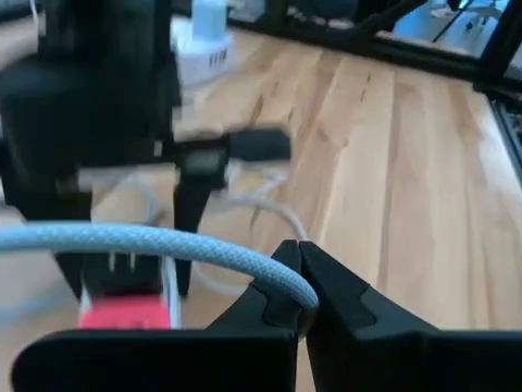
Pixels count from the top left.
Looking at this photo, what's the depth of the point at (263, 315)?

6.3 cm

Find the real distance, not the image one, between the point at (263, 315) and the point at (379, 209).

27.0 cm

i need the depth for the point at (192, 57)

42.7 cm

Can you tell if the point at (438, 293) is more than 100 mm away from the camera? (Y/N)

Y

